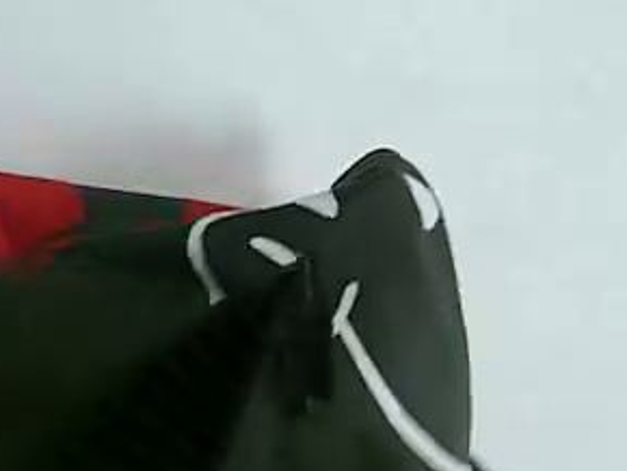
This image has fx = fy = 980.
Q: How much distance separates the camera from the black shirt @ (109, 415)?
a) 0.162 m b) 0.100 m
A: b
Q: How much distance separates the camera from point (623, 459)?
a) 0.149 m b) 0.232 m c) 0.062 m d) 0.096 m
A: b
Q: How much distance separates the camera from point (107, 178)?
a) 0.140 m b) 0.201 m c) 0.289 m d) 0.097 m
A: b
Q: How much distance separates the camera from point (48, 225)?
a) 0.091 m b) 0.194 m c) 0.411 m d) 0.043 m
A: b
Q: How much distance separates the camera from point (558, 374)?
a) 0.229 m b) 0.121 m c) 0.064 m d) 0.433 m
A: a
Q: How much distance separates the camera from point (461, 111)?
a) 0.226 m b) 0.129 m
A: a
